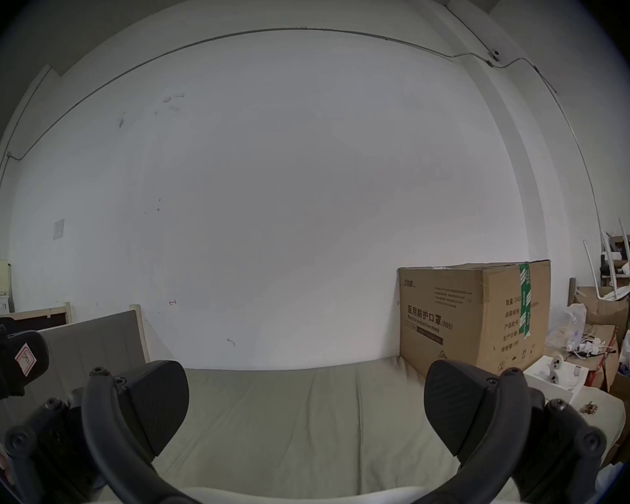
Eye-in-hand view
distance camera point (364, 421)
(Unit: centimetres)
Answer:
Approximately 53.8 cm
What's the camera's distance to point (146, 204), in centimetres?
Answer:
Approximately 100.1 cm
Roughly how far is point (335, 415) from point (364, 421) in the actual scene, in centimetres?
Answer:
Approximately 10.7 cm
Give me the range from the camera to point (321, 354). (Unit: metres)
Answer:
Approximately 1.025 m
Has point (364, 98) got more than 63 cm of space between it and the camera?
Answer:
Yes
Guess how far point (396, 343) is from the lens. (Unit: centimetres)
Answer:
Approximately 106.9 cm
